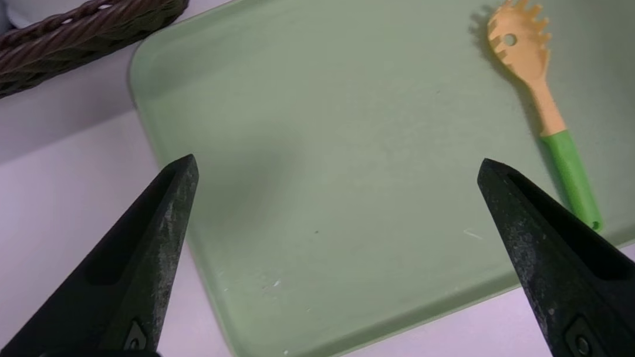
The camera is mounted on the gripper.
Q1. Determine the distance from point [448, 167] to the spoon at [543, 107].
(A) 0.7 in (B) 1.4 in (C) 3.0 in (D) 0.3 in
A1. (C)

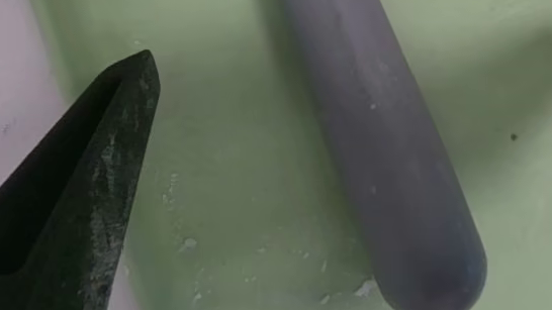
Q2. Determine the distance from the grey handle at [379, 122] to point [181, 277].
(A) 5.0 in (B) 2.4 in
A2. (B)

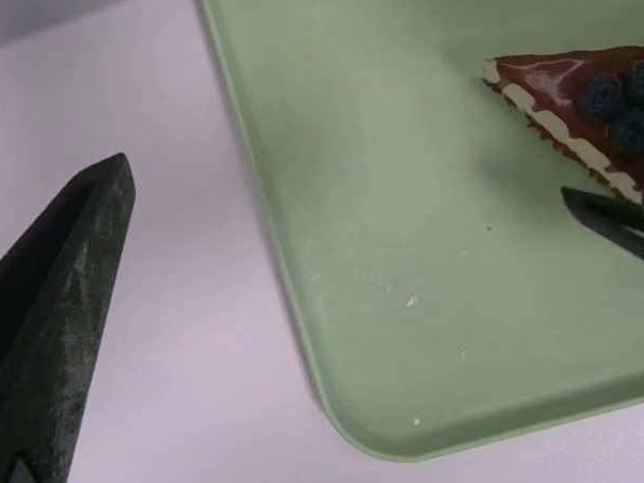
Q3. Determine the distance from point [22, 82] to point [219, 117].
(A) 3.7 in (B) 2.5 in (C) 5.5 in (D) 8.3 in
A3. (A)

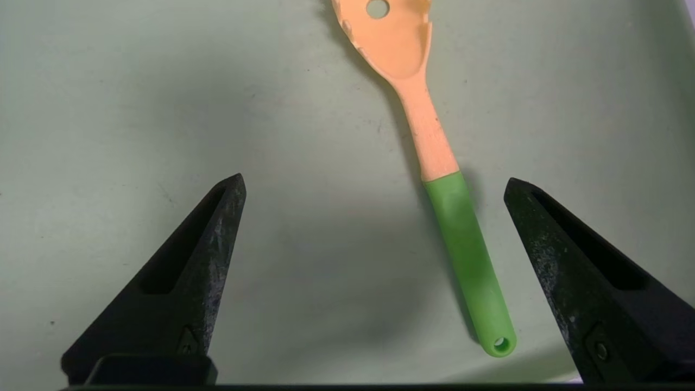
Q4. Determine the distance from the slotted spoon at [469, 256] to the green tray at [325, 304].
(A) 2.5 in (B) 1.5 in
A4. (A)

